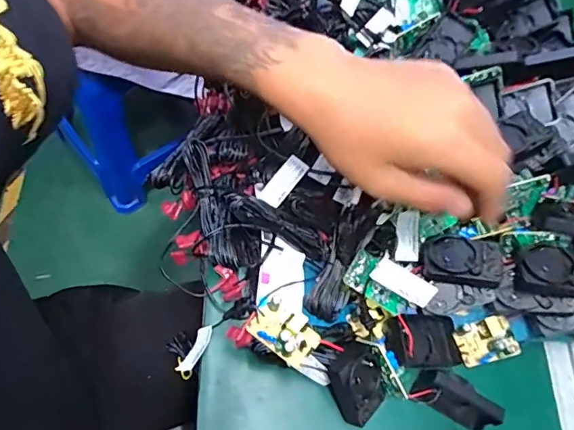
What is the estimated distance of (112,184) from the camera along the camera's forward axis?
1.174m

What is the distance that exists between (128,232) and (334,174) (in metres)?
1.005

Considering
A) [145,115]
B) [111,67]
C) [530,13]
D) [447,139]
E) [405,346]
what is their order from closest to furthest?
[447,139]
[405,346]
[530,13]
[111,67]
[145,115]

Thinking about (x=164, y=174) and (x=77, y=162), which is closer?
(x=164, y=174)

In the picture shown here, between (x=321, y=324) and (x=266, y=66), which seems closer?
(x=266, y=66)

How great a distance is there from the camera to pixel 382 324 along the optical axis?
0.412m

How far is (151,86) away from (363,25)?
1.481 feet

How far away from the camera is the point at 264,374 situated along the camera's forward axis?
0.401 m

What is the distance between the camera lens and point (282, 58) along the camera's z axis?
320mm

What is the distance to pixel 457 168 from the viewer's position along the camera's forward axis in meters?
0.298

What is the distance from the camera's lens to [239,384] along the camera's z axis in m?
0.395

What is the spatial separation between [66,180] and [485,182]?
115.5 centimetres

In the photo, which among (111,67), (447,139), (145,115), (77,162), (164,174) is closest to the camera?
(447,139)

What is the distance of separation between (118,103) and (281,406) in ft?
2.607

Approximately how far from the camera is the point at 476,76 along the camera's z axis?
1.608 feet

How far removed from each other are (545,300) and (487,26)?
329mm

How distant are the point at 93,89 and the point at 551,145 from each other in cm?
80.2

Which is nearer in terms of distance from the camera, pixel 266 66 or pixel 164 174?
pixel 266 66

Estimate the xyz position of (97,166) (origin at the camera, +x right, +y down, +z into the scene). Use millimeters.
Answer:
(-467, -119, 1133)

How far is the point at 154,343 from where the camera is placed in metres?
0.543

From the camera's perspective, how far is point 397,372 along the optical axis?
1.216ft

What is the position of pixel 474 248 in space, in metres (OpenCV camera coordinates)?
(0.153, 0.029, 0.411)

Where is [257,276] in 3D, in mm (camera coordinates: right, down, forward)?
(-24, 50, 382)
